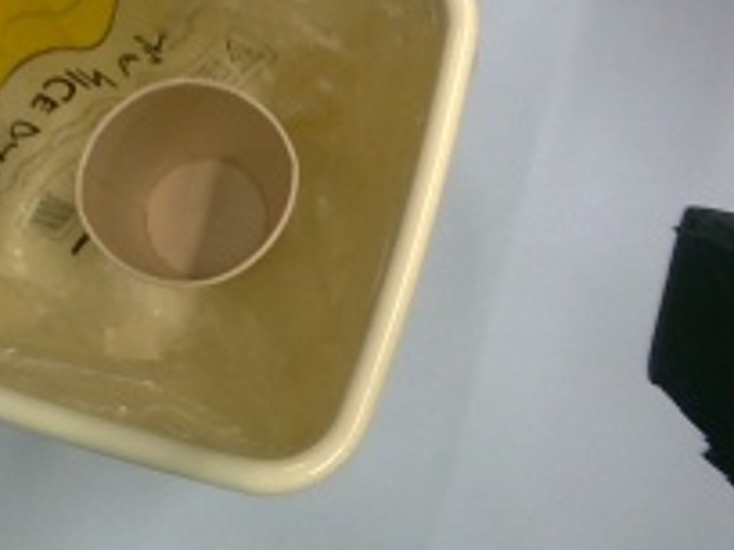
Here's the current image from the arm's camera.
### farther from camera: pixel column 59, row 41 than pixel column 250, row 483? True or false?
true

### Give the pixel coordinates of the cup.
column 188, row 188

